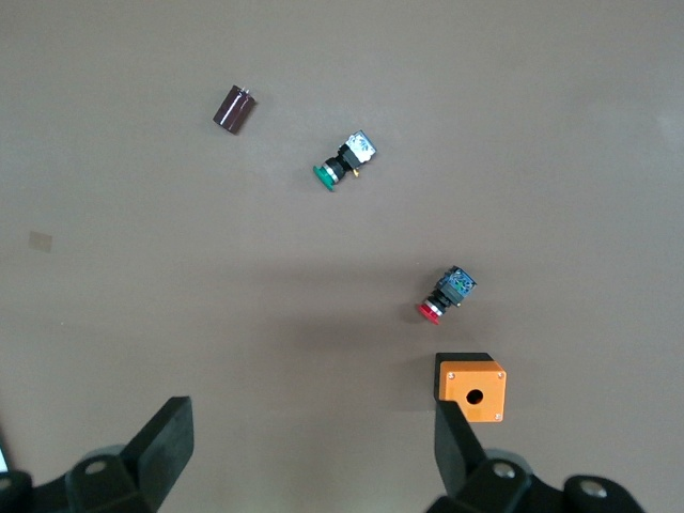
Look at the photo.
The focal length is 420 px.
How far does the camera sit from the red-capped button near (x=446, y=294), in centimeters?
54.5 centimeters
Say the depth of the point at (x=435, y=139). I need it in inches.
21.1 inches
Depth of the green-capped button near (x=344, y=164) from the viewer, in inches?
20.4 inches
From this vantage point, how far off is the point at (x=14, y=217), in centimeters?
54.7 centimeters
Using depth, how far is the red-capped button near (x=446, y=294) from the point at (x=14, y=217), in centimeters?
58.4 centimeters
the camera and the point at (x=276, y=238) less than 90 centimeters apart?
yep
